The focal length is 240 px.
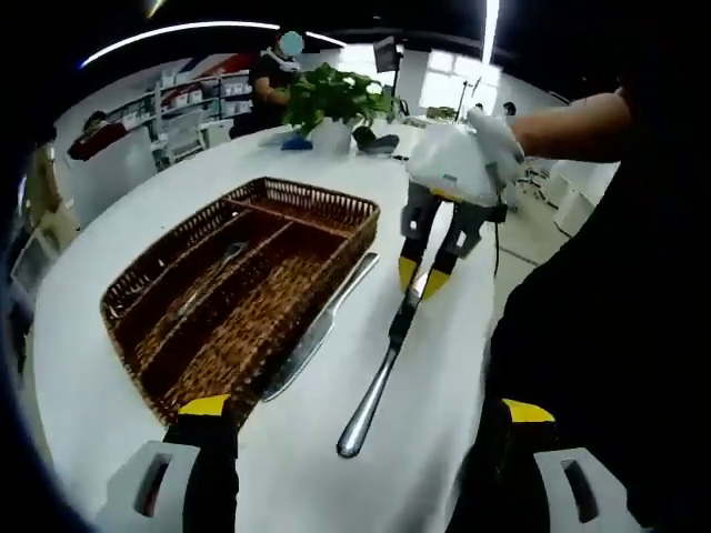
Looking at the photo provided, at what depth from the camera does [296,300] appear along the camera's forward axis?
18.7cm

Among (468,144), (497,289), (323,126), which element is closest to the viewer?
(468,144)

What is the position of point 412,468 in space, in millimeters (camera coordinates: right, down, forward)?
(35, 145, 146)

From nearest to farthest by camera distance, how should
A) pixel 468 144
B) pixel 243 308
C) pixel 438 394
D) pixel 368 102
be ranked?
pixel 468 144 < pixel 438 394 < pixel 243 308 < pixel 368 102

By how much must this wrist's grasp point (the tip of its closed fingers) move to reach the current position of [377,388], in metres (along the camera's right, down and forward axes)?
(0.010, 0.038, 0.070)

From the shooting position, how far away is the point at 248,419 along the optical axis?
156 mm

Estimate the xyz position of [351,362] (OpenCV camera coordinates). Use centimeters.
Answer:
(-1.6, 6.9, 21.0)

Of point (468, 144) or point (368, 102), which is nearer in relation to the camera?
point (468, 144)

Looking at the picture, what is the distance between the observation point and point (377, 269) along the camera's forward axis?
303 millimetres

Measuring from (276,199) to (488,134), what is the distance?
375 mm

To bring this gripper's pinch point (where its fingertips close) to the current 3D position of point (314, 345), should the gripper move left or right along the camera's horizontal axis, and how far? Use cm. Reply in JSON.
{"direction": "left", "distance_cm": 4.9}

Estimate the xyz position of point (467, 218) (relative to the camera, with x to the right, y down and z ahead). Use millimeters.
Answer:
(94, -66, 204)

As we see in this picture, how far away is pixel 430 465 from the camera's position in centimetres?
14.7

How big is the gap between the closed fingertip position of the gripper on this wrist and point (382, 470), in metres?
0.096

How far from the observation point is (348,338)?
22.8cm

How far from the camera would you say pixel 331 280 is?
0.244m

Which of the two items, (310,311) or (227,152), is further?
(227,152)

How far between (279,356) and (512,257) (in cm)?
204.7

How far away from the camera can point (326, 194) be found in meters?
0.346

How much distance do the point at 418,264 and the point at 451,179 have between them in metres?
0.117

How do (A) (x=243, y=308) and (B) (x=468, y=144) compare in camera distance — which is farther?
(A) (x=243, y=308)

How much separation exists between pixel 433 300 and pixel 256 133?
127.1cm

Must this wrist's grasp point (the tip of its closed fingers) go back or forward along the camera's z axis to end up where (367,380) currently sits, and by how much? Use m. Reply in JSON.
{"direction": "forward", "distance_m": 0.075}

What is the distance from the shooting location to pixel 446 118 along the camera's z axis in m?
3.074

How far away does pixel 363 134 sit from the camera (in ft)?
2.220

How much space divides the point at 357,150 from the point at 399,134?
0.540 meters

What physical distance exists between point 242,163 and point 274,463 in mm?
748
